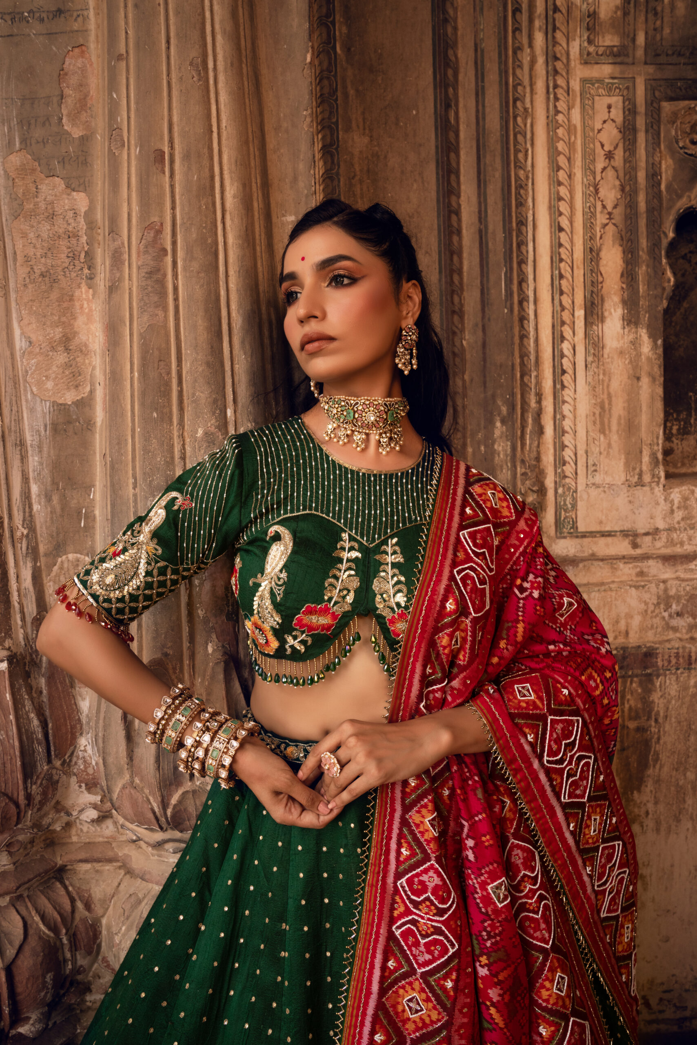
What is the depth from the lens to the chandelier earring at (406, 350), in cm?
86.5
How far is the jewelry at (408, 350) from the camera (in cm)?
86.5
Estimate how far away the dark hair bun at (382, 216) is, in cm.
92.5
